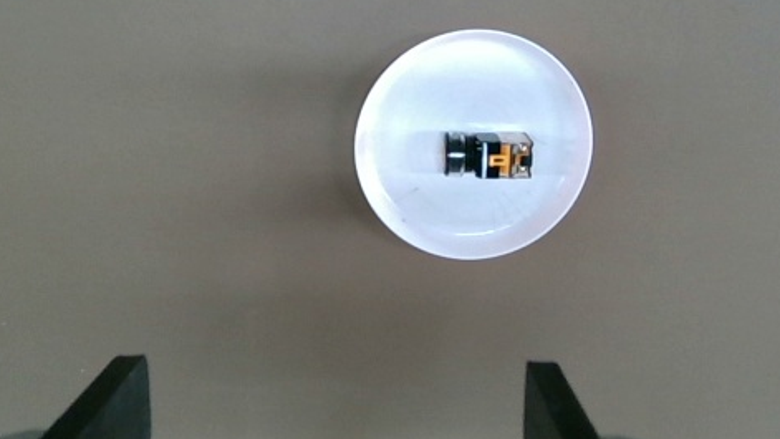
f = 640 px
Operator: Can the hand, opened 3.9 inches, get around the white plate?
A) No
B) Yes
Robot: A
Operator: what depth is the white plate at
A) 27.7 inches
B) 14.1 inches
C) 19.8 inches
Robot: C
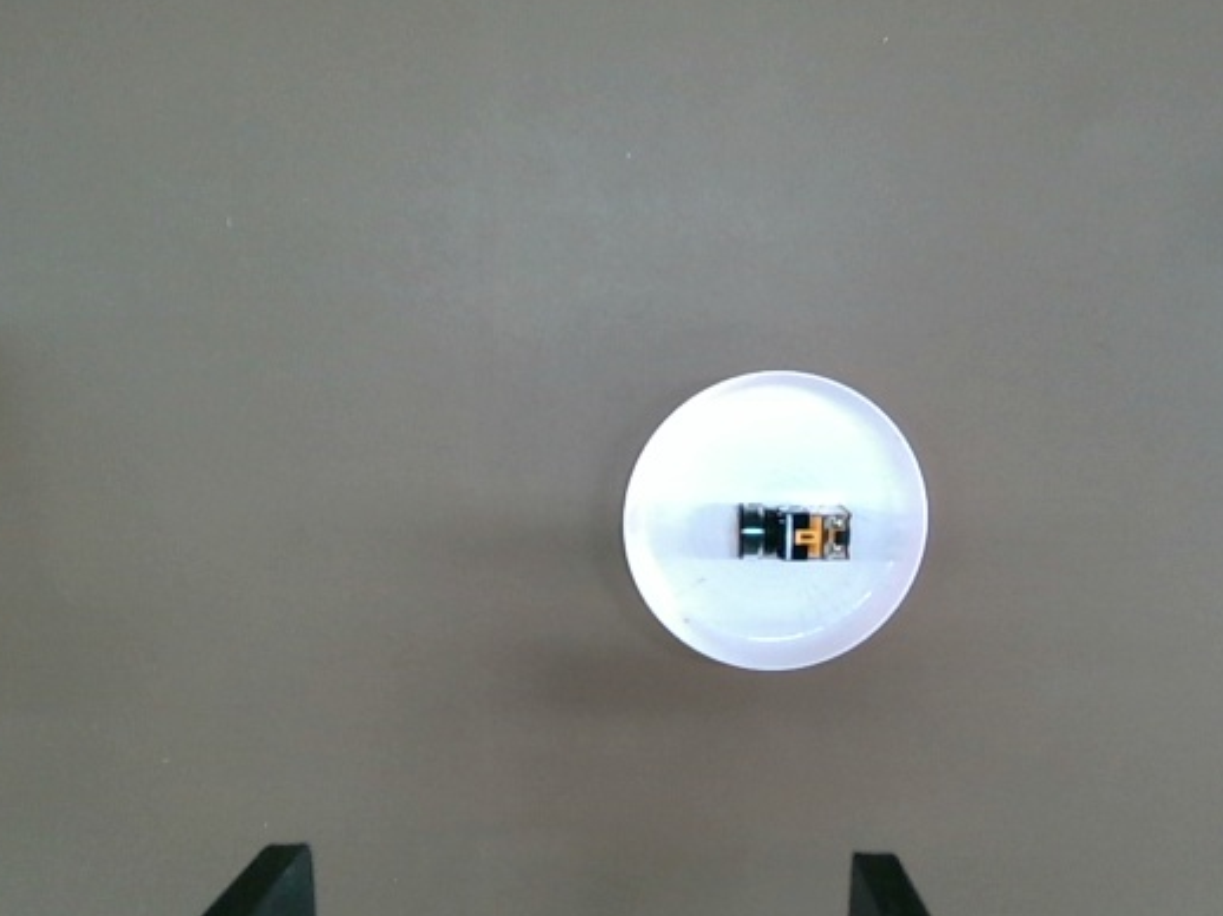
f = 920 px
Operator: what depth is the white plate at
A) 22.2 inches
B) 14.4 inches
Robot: A
